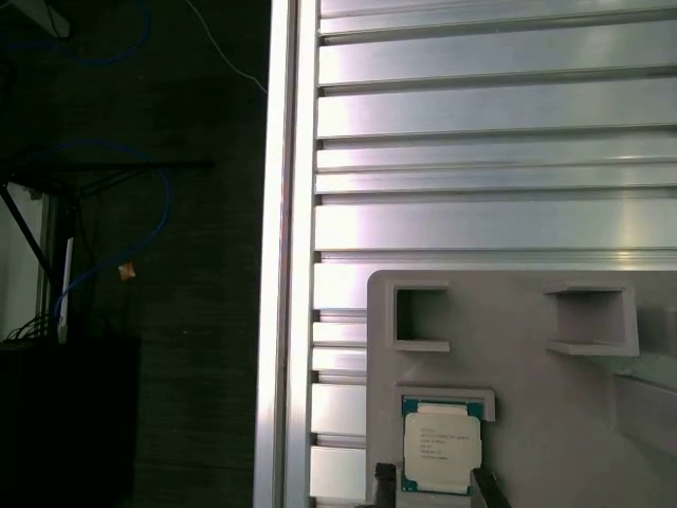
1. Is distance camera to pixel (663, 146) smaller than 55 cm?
yes
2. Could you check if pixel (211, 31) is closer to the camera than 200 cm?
yes
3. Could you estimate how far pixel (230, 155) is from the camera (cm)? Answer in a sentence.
The distance between the lens and pixel (230, 155) is 117.2 cm.
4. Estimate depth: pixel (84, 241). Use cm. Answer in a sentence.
The image puts pixel (84, 241) at a depth of 117.9 cm.
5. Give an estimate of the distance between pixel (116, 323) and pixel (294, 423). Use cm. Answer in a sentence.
The actual distance between pixel (116, 323) and pixel (294, 423) is close to 106.6 cm.
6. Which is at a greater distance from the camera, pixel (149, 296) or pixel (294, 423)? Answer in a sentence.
Checking pixel (149, 296) against pixel (294, 423), the farther from the camera turns out to be pixel (149, 296).
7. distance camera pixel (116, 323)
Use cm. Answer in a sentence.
Pixel (116, 323) appears at a camera distance of 116.4 cm.
